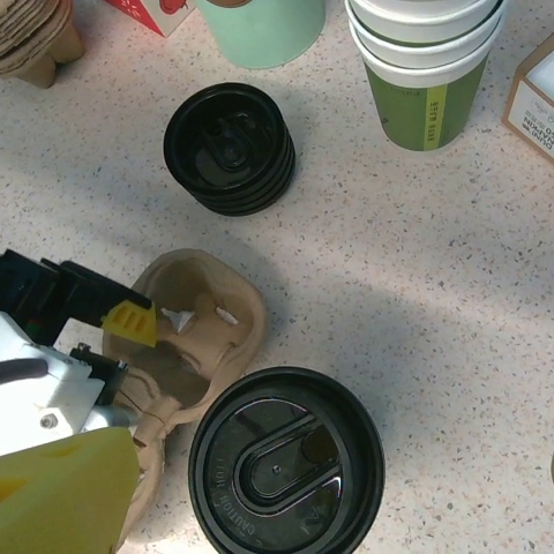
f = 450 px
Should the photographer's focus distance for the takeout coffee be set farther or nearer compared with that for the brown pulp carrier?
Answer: Nearer.
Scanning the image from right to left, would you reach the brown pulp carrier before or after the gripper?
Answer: After.
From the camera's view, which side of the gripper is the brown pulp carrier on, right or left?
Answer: Left.
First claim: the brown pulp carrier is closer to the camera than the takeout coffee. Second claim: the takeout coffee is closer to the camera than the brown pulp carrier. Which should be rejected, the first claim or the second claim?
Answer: The first claim.
